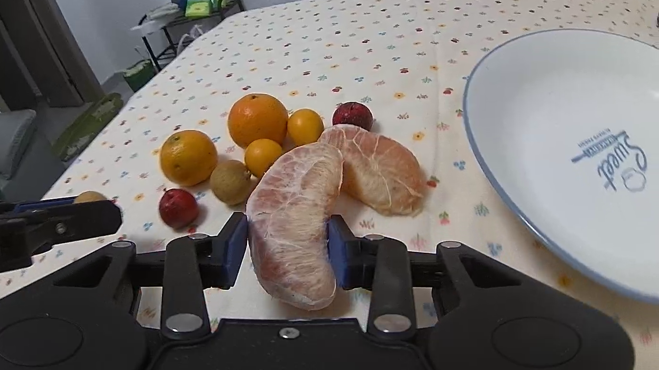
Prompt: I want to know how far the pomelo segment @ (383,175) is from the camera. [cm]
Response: 17.8 cm

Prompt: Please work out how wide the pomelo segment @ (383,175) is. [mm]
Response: 37 mm

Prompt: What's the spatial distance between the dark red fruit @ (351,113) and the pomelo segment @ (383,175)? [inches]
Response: 2.2 in

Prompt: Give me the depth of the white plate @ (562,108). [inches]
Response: 7.1 in

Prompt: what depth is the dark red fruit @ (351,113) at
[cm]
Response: 22.1 cm

